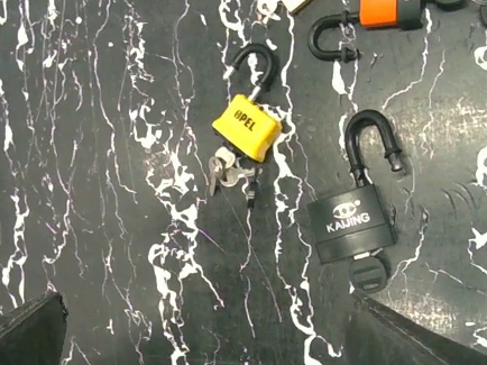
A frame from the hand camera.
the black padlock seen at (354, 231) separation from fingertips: 9.4 in
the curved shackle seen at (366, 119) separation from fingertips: 10.7 in
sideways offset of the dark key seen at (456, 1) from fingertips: Right 7.1 in
